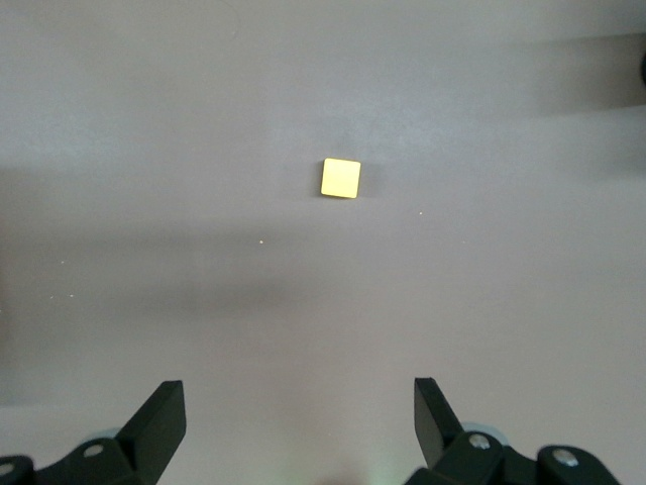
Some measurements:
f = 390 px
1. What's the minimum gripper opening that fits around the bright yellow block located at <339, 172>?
approx. 0.049m
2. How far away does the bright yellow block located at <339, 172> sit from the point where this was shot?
approx. 0.540m
